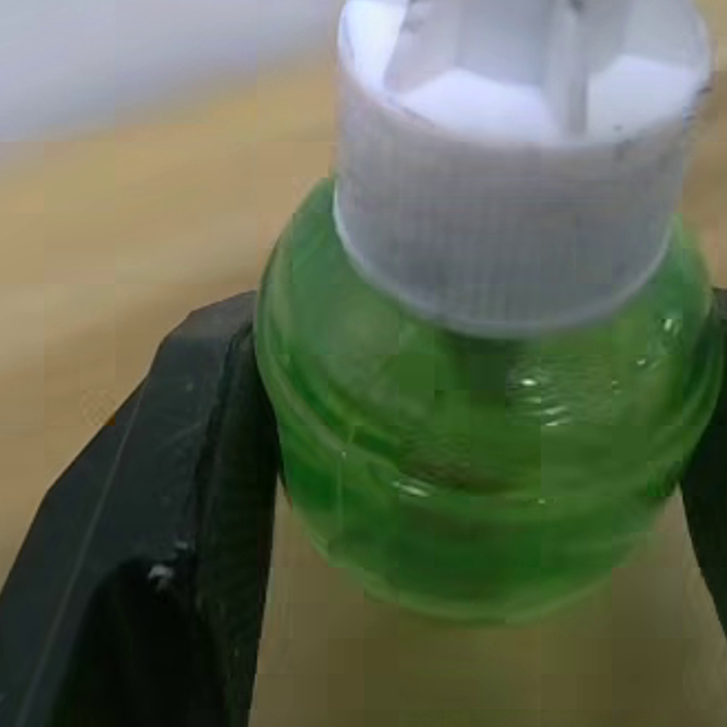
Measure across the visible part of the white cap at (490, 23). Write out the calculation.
Real span ~ 2.4 cm
Opposite edges: (342, 20), (703, 29)
Apparent span = sqrt((703 - 342)**2 + (29 - 20)**2) = 361 px
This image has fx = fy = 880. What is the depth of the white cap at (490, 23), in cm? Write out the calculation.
Depth = focal length * real span / apparent span = 880 * 2.4 / 361 = 5.9 cm
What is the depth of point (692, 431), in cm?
7.2
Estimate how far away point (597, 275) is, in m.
0.060
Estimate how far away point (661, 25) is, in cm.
5.6
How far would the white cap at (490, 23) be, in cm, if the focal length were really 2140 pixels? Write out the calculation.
Depth = focal length * real span / apparent span = 2140 * 2.4 / 361 = 14.2 cm
